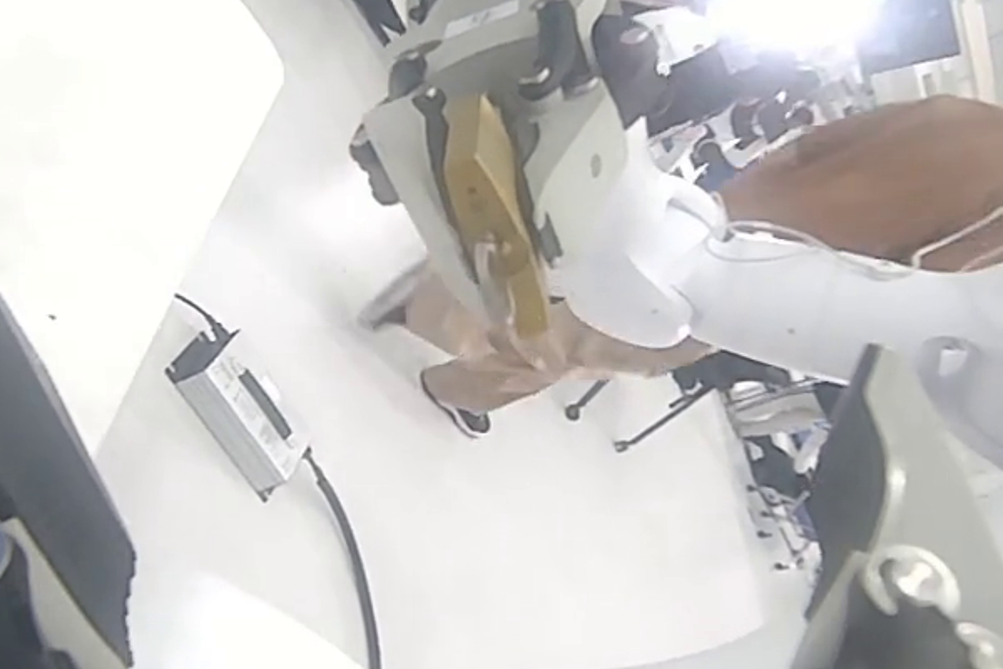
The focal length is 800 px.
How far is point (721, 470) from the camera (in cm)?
475.4
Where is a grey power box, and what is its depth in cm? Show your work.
Location: (239, 407)
Endpoints: (191, 343), (292, 476)
Apparent span = sqrt((292 - 191)^2 + (476 - 343)^2) = 167 px
Actual span: about 27.7 cm
Distance from the camera = focal length * actual span / apparent span = 800 * 27.7 / 167 = 132.7 cm
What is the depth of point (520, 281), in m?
0.167
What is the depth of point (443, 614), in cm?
173.9
